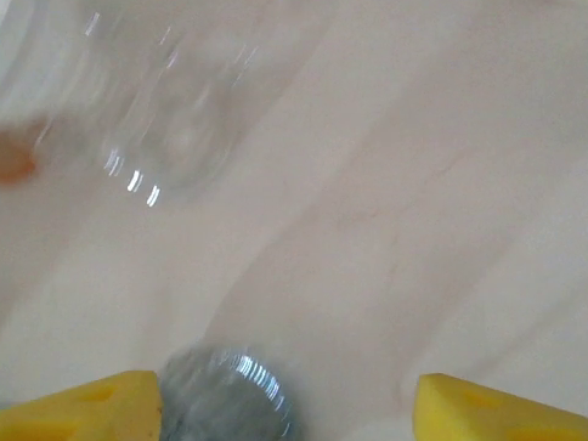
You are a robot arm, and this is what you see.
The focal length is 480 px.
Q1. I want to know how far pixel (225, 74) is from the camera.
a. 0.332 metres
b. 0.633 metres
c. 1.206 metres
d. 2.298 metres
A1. a

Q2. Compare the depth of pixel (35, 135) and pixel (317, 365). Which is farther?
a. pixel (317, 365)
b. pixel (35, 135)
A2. b

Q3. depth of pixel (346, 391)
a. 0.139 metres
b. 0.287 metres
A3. b

